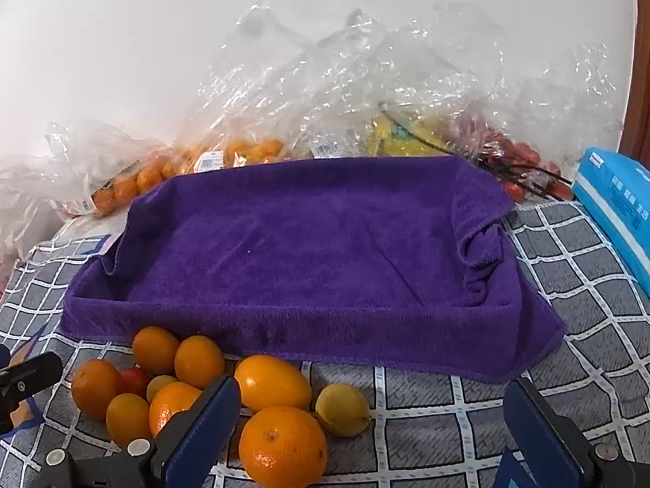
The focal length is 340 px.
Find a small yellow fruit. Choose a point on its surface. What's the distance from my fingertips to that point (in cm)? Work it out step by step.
Where the fingertips would meet: pixel (373, 378), depth ~ 12.9 cm
Small yellow fruit: pixel (342, 411), depth ~ 15.1 cm
Ahead = object depth - fingertip depth = 15.1 - 12.9 = 2.2 cm
Right of the fingertips ~ -1.4 cm
Down from the fingertips ~ 2.3 cm
Distance = sqrt(ahead**2 + right**2 + down**2) = sqrt(2.2**2 + (-1.4)**2 + 2.3**2) = 3.5 cm
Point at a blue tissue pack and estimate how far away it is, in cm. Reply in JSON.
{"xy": [642, 219], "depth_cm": 20.3}
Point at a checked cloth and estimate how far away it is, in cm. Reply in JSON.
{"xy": [636, 350], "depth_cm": 16.5}
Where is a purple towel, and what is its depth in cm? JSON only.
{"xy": [310, 241], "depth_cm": 27.5}
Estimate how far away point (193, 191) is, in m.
0.33
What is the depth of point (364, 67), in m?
0.32
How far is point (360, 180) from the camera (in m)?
0.32
